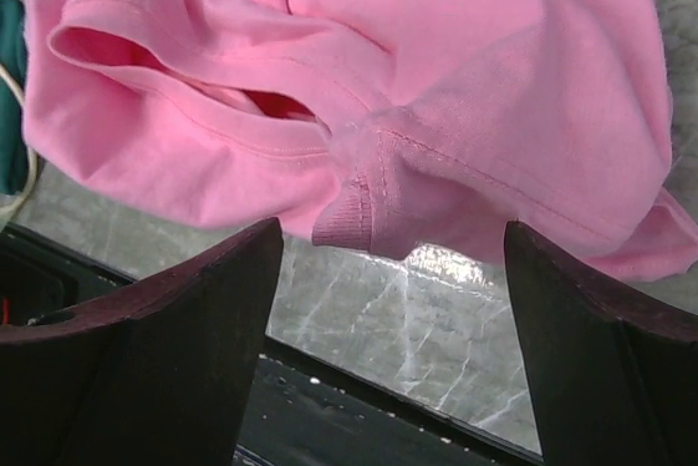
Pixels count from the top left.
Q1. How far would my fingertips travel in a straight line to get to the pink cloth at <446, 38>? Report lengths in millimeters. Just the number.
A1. 67

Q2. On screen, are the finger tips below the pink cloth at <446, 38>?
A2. yes

